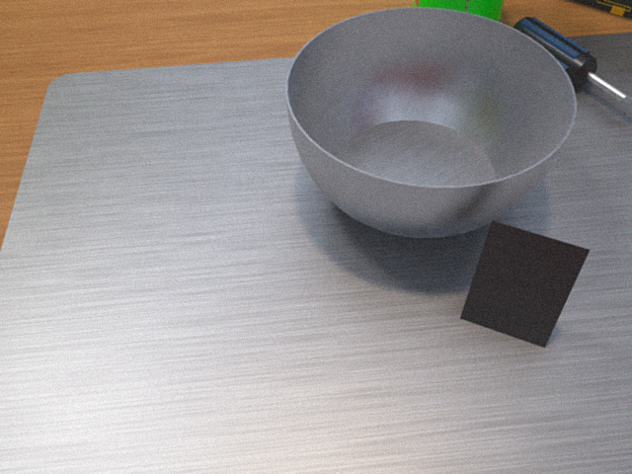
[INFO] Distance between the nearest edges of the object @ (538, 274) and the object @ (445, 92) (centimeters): 1.0 cm
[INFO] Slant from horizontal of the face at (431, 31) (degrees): 85 deg
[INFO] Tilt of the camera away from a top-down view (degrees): 39 deg
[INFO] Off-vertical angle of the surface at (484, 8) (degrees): 0 deg
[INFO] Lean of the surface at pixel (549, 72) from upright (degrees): 2 deg
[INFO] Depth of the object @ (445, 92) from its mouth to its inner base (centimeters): 6.3 cm
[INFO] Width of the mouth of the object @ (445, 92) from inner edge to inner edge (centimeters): 14.2 cm
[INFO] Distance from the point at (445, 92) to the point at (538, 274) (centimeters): 15.1 cm
